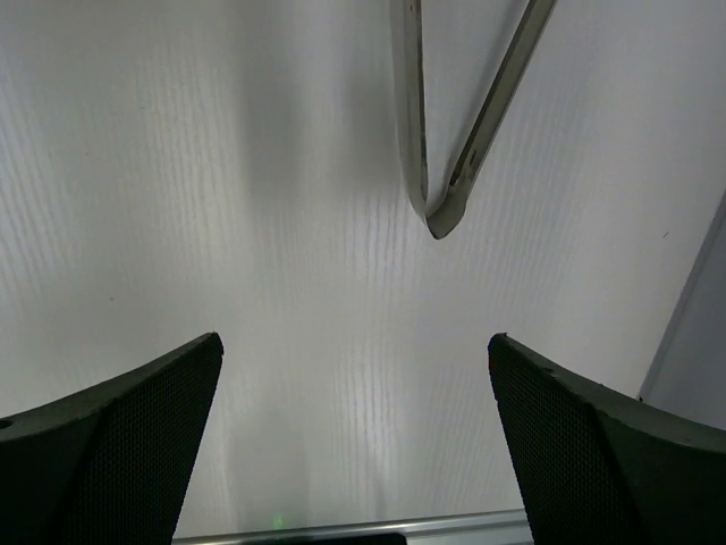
1. Would you say pixel (327, 51) is behind pixel (636, 483), depth-wise, from the camera's view? Answer yes or no.
yes
2. Would you say pixel (351, 294) is behind pixel (374, 48), depth-wise, from the camera's view? Answer yes or no.
yes
3. Would you say pixel (533, 338) is behind pixel (617, 44), depth-wise, from the camera's view? Answer yes or no.
yes
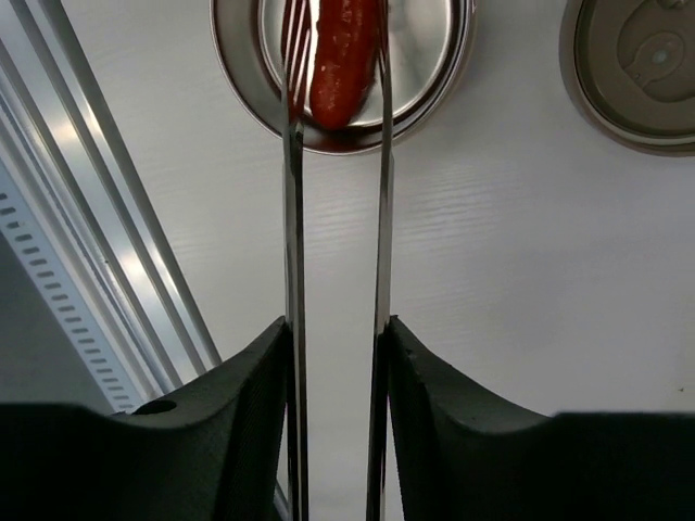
4. Would you say pixel (279, 71) is behind pixel (181, 237), depth-wise, from the camera's view? Answer yes or no.
no
5. Would you say pixel (606, 50) is behind pixel (362, 203), depth-wise, from the camera's view? Answer yes or no.
no
6. Would you say pixel (328, 197) is behind pixel (506, 35), depth-wise, from the camera's view? Answer yes or no.
yes
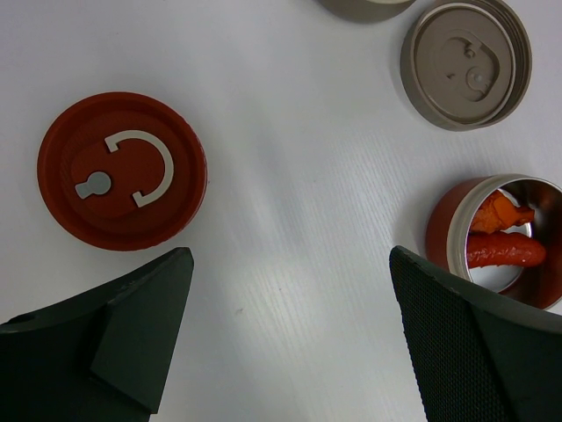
7. Would you say pixel (495, 188) is behind pixel (532, 389), depth-wise, from the camera's view? Answer yes or no.
yes
8. Would you say pixel (377, 295) is behind pixel (97, 289), depth-wise, from the camera's view? Answer yes or no.
yes
9. Would you say pixel (155, 356) is behind pixel (177, 185), depth-wise, from the camera's view? Answer yes or no.
no
